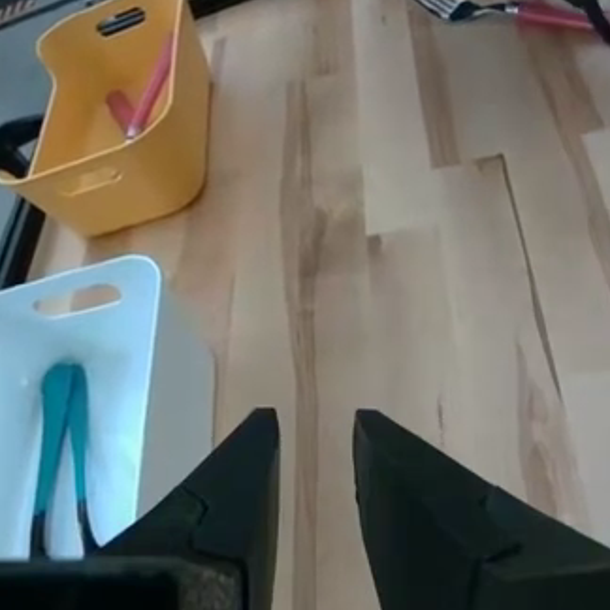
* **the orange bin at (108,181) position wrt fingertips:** 11.6 centimetres left, 0.7 centimetres up, 32.6 centimetres forward.
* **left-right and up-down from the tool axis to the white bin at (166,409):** 5.6 centimetres left, 8.0 centimetres down.
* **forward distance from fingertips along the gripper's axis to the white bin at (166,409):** 16.2 centimetres.
